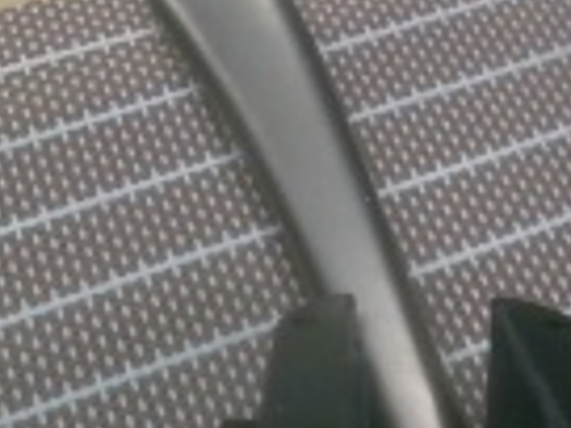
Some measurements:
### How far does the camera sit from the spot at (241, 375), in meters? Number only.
0.113

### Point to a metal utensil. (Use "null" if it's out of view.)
(308, 111)

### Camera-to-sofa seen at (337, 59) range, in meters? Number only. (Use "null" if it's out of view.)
null

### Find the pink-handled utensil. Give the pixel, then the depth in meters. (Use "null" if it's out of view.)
null

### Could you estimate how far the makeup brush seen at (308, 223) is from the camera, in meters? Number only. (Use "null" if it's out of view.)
null

